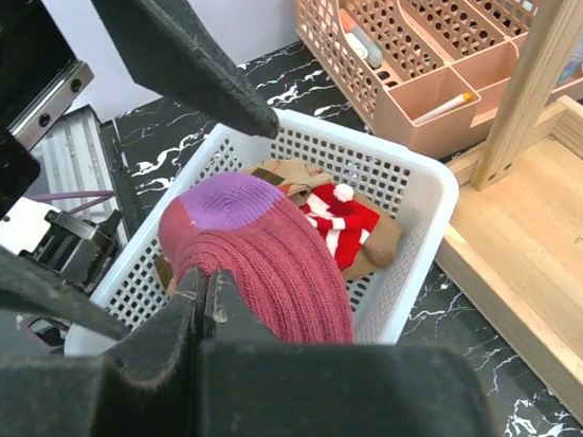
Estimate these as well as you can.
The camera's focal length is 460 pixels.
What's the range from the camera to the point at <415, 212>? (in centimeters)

50.2cm

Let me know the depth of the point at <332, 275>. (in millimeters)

176mm

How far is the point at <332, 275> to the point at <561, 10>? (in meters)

0.294m

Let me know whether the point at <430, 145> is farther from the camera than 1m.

no

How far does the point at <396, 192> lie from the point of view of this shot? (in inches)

20.1in

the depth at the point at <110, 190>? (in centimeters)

61.2cm

